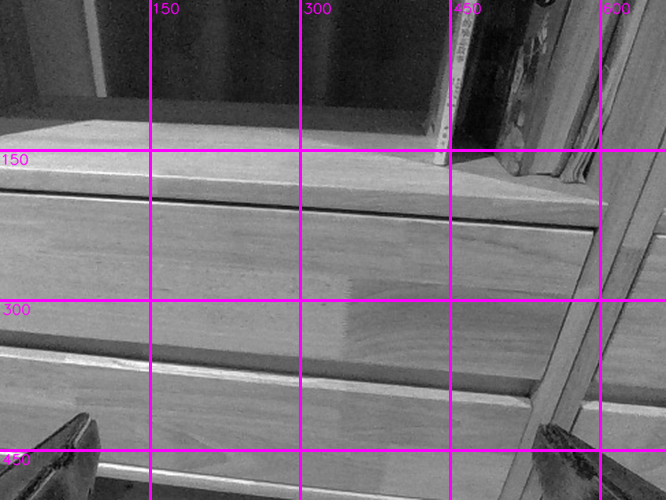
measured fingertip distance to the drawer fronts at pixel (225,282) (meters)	0.335
